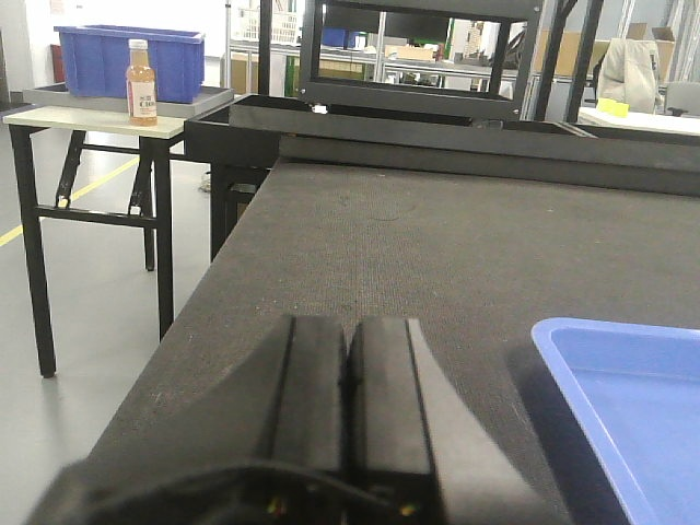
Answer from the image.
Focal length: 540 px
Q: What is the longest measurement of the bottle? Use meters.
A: 0.18
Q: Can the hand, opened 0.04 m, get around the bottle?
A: No.
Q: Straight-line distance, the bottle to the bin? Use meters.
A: 0.19
